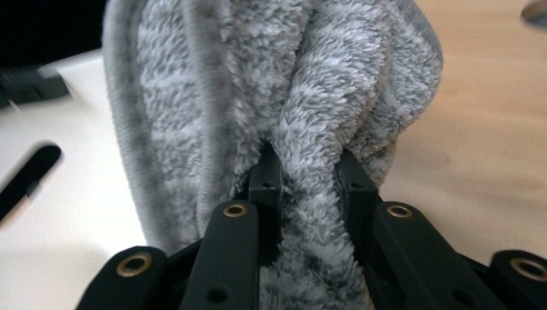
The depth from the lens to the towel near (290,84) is 0.09 m.
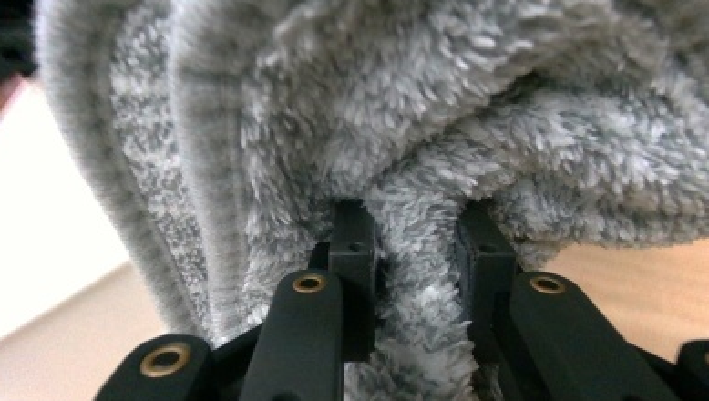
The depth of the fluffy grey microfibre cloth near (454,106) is 0.08 m.
